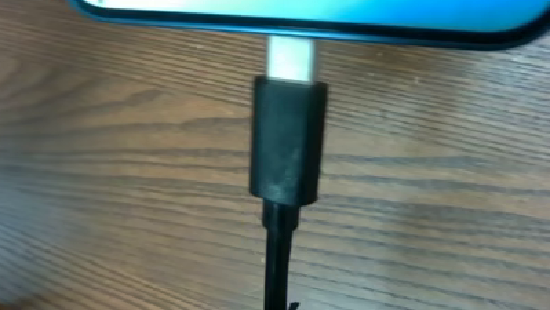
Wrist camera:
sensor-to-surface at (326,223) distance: 0.24 meters
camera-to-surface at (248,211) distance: 0.25 meters
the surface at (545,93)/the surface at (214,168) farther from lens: The surface at (214,168)
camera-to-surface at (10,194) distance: 0.33 meters
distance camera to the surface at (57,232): 0.31 meters
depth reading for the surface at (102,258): 0.30 meters
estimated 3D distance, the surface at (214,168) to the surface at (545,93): 0.17 meters
